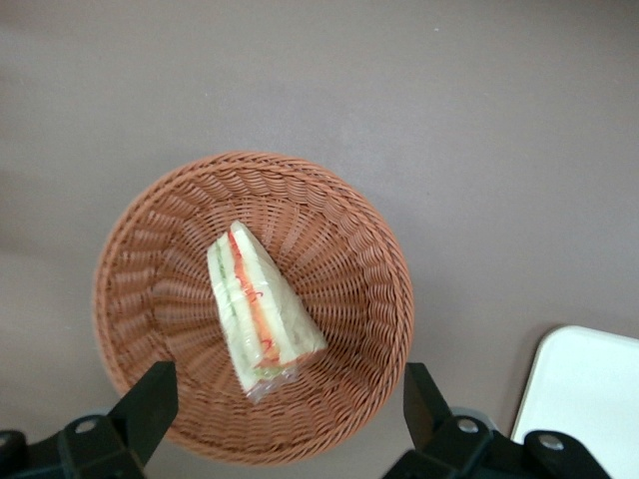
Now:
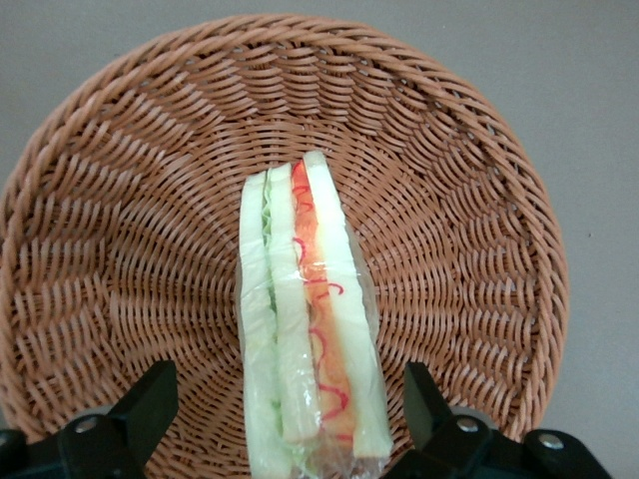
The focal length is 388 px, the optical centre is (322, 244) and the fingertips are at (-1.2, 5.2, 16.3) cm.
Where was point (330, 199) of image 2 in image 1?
[248, 247]
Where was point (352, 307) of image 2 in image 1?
[268, 300]
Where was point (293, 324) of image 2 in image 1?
[243, 319]
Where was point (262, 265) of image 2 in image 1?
[225, 295]
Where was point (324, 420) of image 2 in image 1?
[264, 354]
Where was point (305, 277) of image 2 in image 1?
[244, 294]
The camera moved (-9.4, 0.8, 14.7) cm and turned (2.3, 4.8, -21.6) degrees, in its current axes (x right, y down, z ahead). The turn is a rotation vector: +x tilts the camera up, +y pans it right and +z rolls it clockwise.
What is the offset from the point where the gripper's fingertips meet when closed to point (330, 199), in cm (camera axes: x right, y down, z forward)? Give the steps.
Same point in image 1: (248, 247)
Lens distortion: small
Without the rotation = (248, 247) rotated by (-2.3, -4.8, 21.6) degrees = (216, 228)
Disparity in x = 216 - 330 = -114 px
Pixels from centre = 216 - 322 = -106 px
Depth = (focal length · move right - pixels from centre · move ahead) / disparity = (388 · (-9.4) - (-106) · 14.7) / (-114) = (-3647.2 - (-1558.2)) / (-114) = -2089 / (-114) = 18.3 cm
Right of the camera = (x - centre x) · depth / focal length = (330 - 322) · 18.3 / 388 = 0.4 cm
Down from the camera = (y - centre y) · depth / focal length = (199 - 244) · 18.3 / 388 = -2.1 cm
Offset = (right, down, depth) - fingertips = (0.4, -2.1, 18.3) - (-1.2, 5.2, 16.3) = (1.6, -7.3, 2.0) cm
Between the fingers? no
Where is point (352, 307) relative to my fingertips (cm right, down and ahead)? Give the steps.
Same point in image 1: (268, 300)
Lens distortion: small
Without the rotation = (268, 300) rotated by (-2.3, -4.8, 21.6) degrees = (214, 286)
Disparity in x = 214 - 352 = -138 px
Pixels from centre = 214 - 322 = -108 px
Depth = (focal length · move right - pixels from centre · move ahead) / disparity = (388 · (-9.4) - (-108) · 14.7) / (-138) = (-3647.2 - (-1587.6)) / (-138) = -2059.6 / (-138) = 14.9 cm
Right of the camera = (x - centre x) · depth / focal length = (352 - 322) · 14.9 / 388 = 1.2 cm
Down from the camera = (y - centre y) · depth / focal length = (307 - 244) · 14.9 / 388 = 2.4 cm
Offset = (right, down, depth) - fingertips = (1.2, 2.4, 14.9) - (-1.2, 5.2, 16.3) = (2.4, -2.8, -1.4) cm
Between the fingers? no
